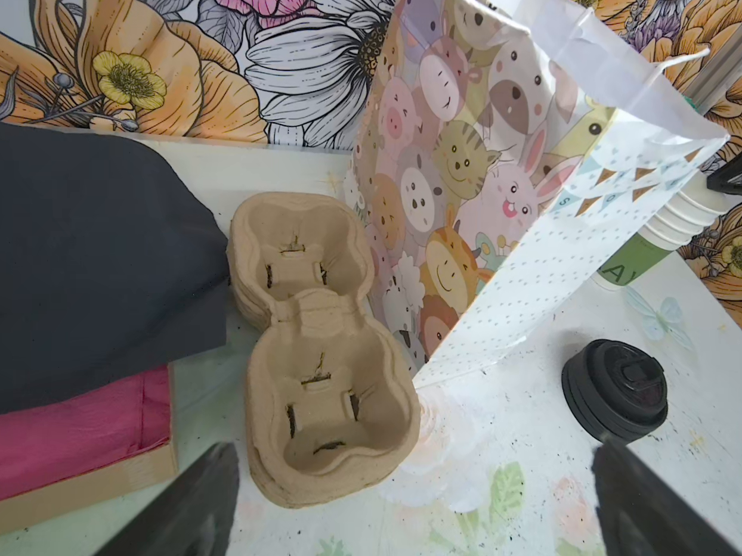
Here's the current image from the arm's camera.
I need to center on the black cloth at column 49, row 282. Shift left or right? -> Left
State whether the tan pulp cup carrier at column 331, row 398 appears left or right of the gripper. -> Left
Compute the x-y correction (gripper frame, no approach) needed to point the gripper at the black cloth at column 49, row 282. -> Left: 23.5 cm, down: 5.2 cm
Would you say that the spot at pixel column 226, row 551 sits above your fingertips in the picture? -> No
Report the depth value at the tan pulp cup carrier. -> 29.4 cm
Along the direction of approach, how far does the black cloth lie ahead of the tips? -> 16.1 cm
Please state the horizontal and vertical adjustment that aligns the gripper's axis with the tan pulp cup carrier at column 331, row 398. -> Left: 6.1 cm, down: 14.3 cm
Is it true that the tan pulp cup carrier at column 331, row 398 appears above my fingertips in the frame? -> Yes
